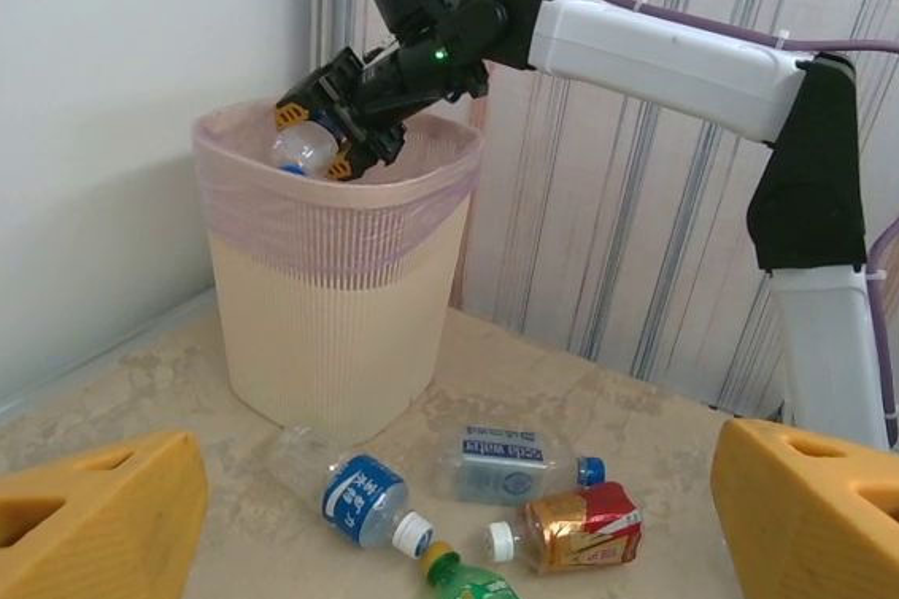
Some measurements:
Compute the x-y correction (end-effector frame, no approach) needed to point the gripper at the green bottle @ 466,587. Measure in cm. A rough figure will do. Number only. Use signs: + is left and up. (-1, -37)
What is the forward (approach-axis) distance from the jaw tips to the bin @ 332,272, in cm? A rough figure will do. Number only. 39
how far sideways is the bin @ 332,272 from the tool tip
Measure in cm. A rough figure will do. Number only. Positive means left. 10
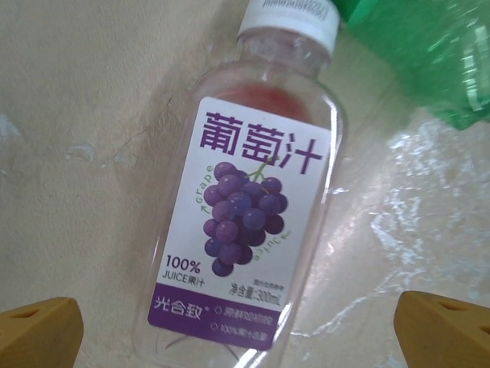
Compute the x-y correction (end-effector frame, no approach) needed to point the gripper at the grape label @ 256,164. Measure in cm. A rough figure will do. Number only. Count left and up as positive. (-1, 3)
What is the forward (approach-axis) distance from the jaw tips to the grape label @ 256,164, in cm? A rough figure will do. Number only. 4
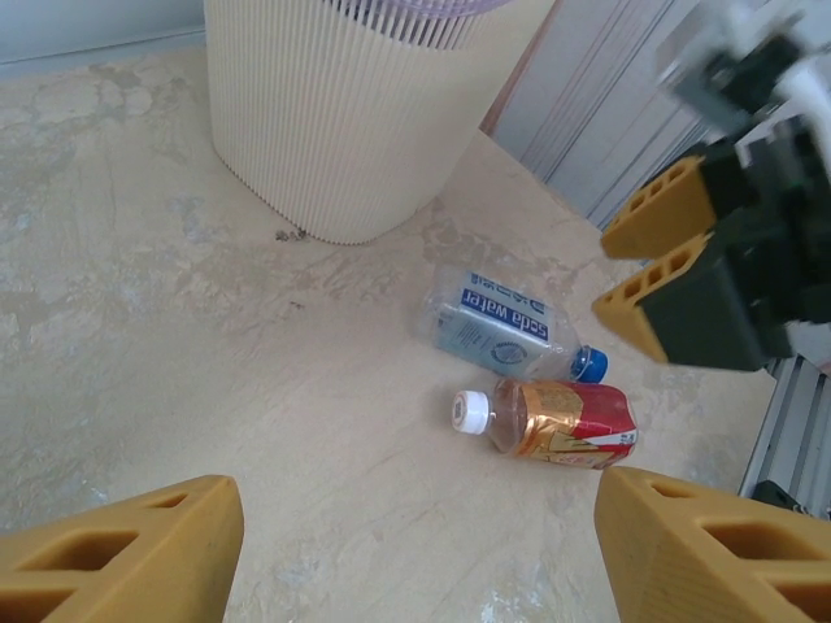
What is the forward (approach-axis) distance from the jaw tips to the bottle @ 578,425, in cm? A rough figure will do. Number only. 22
